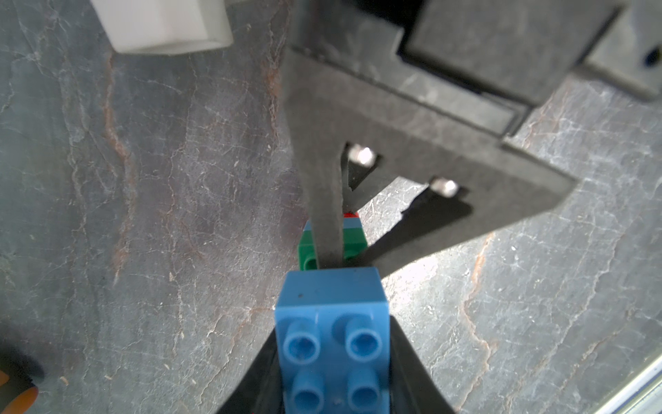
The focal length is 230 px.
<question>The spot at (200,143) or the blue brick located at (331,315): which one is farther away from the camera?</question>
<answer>The spot at (200,143).</answer>
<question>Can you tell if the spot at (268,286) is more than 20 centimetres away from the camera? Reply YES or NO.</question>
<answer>NO.</answer>
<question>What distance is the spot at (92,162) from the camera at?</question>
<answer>Approx. 15.6 centimetres.</answer>
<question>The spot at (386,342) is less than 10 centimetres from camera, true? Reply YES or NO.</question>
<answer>YES.</answer>
